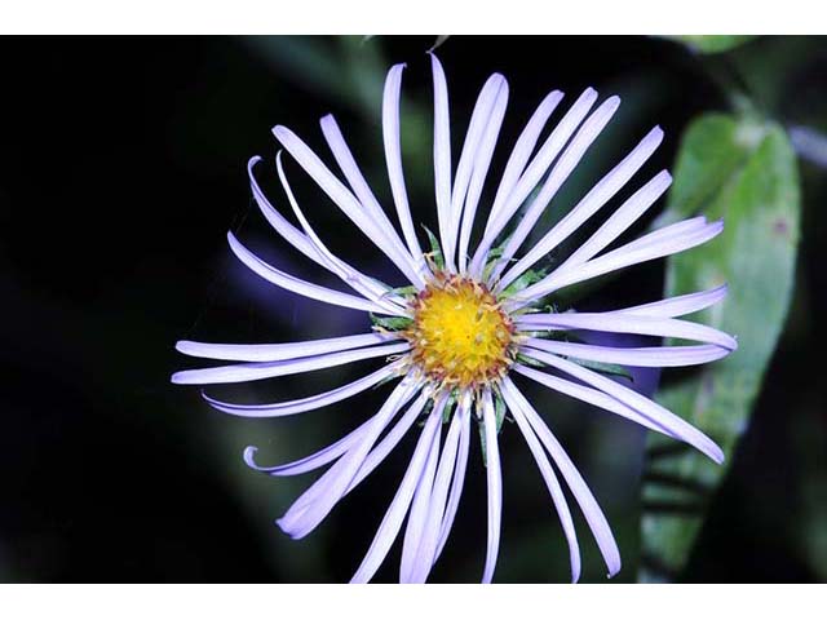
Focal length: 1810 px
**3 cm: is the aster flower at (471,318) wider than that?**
yes

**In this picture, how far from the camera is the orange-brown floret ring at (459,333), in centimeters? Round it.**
Roughly 14 cm.

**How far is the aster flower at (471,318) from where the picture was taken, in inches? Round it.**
Its depth is about 5 in.

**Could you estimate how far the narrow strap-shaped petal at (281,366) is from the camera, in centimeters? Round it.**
13 cm from the camera.

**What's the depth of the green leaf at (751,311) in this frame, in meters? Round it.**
The camera is 0.15 m from the green leaf at (751,311).

